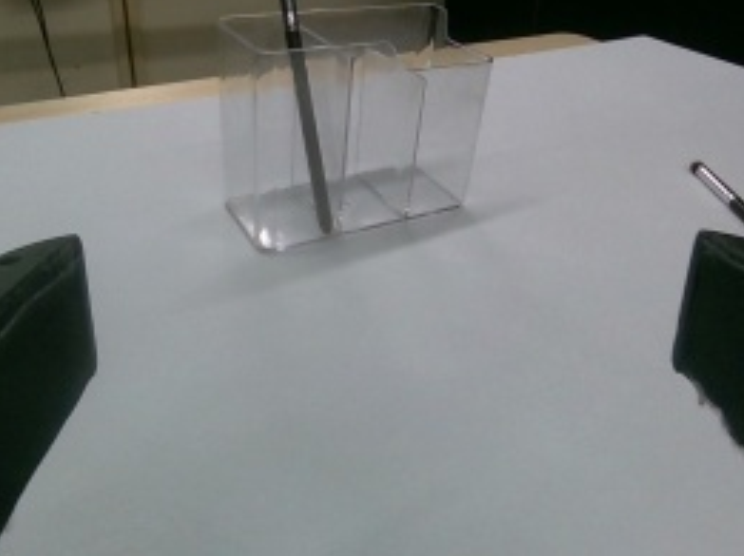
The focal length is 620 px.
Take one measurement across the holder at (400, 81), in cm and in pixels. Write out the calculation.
Actual span ≈ 11.4 cm
Edge pixels: (351, 11), (365, 227)
Apparent span = √((365 − 351)² + (227 − 11)²) = 216 px
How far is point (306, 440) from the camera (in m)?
0.211
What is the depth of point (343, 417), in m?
0.220
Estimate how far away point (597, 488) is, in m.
0.200
